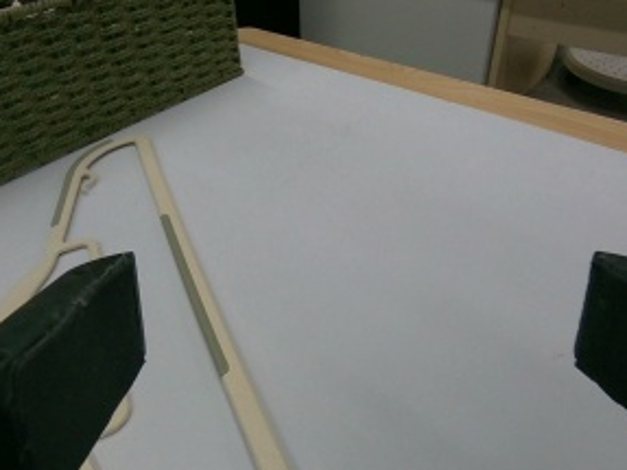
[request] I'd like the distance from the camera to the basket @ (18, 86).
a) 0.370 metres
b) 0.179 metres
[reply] a
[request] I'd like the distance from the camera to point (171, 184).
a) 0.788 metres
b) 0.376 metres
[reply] b
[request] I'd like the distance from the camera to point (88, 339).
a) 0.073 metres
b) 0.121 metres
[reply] a
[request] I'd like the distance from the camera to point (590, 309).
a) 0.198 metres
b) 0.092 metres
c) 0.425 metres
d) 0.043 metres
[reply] b
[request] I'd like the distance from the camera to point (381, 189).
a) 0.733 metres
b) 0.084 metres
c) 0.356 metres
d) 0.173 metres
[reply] c
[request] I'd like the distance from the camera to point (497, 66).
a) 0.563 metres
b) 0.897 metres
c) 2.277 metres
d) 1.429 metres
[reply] d
